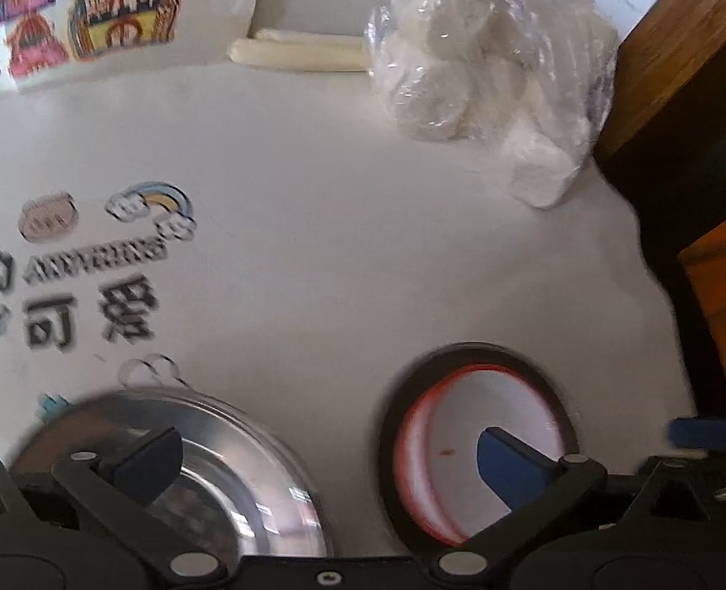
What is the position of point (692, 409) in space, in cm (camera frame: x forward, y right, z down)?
(34.9, 32.2, 10.4)

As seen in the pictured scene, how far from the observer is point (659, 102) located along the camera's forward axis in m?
0.36

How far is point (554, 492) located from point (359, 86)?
0.36 meters

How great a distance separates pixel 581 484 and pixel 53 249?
286mm

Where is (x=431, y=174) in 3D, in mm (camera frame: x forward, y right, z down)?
(350, 54, -95)

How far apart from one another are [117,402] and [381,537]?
153 mm

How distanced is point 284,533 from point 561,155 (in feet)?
0.98

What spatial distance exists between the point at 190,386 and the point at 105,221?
120 millimetres

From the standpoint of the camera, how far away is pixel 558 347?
319mm

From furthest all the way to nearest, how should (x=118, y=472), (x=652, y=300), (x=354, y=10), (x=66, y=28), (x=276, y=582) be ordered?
(x=652, y=300)
(x=354, y=10)
(x=66, y=28)
(x=118, y=472)
(x=276, y=582)

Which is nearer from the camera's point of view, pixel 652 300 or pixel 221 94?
pixel 221 94

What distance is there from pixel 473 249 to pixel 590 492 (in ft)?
0.87

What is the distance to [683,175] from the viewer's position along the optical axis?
50.7 cm

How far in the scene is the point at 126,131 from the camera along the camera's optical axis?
0.28 m

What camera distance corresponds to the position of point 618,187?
483mm

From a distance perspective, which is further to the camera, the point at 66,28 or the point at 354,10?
the point at 354,10

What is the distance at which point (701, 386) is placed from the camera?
0.55 m

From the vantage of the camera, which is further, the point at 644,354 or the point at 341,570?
the point at 644,354

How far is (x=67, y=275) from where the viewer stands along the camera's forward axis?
0.23m

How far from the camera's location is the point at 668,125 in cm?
39.1

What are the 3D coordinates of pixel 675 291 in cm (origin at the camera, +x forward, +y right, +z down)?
(58.8, 48.2, -1.4)

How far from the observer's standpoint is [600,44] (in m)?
0.30

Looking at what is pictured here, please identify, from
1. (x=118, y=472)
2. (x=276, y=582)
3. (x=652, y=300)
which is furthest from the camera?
(x=652, y=300)
